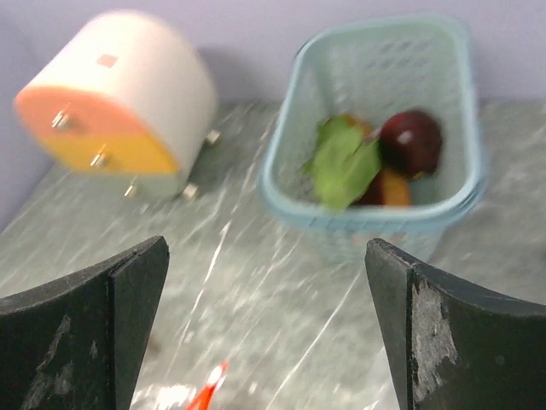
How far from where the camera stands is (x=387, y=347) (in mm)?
119

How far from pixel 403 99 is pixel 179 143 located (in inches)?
12.92

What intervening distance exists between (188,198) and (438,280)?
1.738 feet

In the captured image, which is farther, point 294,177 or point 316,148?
point 316,148

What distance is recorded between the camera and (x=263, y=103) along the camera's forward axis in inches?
26.20

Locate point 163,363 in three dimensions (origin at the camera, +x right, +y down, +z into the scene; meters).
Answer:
(-0.153, 0.211, 0.437)

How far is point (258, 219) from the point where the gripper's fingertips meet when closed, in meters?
0.371

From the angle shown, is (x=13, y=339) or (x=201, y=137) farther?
(x=201, y=137)

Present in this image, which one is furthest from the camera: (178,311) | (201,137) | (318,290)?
(201,137)

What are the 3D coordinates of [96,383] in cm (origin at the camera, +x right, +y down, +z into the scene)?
(-5.0, 4.9, 9.0)

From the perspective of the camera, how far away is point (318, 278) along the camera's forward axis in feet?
1.449

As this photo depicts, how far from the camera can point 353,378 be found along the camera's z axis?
368 mm

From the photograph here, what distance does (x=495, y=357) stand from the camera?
0.199 ft

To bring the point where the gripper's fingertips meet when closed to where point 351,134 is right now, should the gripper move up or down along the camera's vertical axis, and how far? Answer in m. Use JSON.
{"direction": "up", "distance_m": 0.092}

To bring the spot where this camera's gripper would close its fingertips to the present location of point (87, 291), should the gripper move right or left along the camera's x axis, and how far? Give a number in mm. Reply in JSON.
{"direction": "left", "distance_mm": 47}

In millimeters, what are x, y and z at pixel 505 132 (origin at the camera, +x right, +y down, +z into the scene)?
(327, -101, 479)

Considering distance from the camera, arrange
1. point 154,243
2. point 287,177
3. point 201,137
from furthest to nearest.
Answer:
point 201,137 > point 287,177 > point 154,243

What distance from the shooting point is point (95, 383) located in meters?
0.090

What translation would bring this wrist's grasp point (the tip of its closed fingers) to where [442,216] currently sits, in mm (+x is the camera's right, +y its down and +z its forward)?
(130, -6, 111)

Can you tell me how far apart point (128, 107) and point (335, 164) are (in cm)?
26.8

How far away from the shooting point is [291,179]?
14.96 inches

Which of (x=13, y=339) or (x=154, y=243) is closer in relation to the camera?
(x=13, y=339)

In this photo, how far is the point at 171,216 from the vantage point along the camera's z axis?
57.3 cm

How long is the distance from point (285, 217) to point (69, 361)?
0.234m

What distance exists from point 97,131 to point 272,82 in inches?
12.63

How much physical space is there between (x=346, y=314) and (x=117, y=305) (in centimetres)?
34.8

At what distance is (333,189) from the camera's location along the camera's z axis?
0.257 meters
